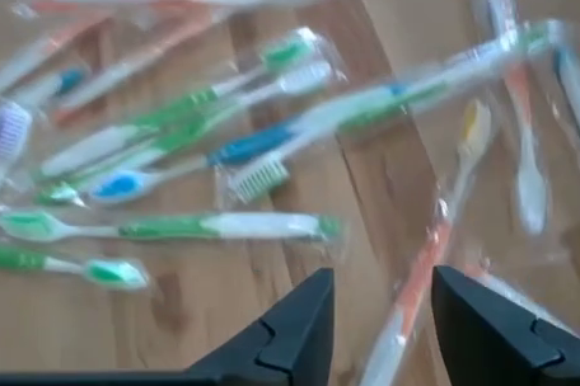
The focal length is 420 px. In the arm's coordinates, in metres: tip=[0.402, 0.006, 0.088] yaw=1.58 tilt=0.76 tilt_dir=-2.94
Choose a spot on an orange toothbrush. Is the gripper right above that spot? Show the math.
Orange toothbrush: pixel (408, 305)
Spot straight below the gripper: (408, 323)
Gap right in the picture ≈ 0.001 m
Gap up in the picture ≈ 0.008 m
Picture right, in the arm's axes = (cos(yaw), sin(yaw)) = (cos(1.58), sin(1.58)) = (-0.009, 1.000)
Picture up, in the arm's axes = (-sin(yaw), cos(yaw)) = (-1.000, -0.009)
Move = gap right × picture right + gap up × picture up = 0.001 × (-0.009, 1.000) + 0.008 × (-1.000, -0.009) = (-0.008, 0.001) m
Goal = tip + move = (0.402, 0.006) + (-0.008, 0.001) = (0.394, 0.007) m
Distance to move = √((-0.008)² + 0.001²) = 0.008 m
Lined up (within 0.02 m)? 0.008 < 0.02, so yes
